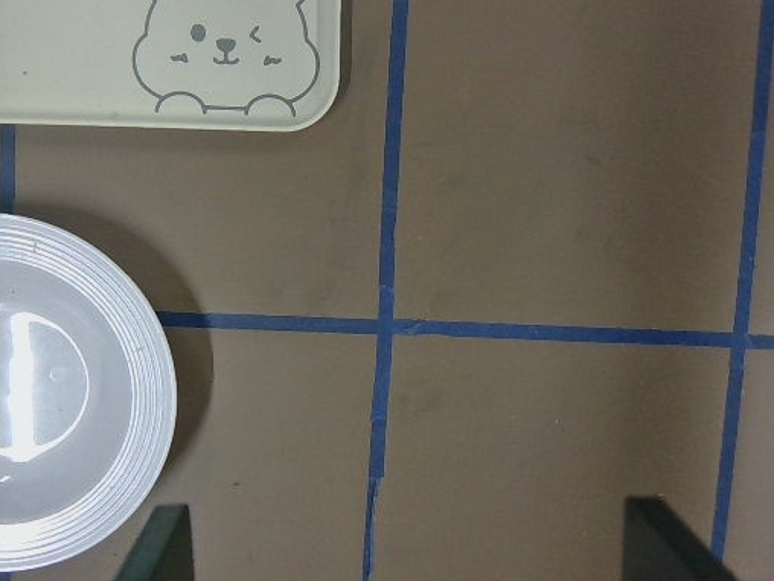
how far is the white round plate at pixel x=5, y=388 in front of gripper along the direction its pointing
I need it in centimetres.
29.2 centimetres.

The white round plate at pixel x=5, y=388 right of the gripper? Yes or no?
No.

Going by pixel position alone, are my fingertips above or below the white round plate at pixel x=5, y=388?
Below.

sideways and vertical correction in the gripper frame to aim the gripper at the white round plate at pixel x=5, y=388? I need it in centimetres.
Left: 23.6 centimetres / down: 5.7 centimetres.

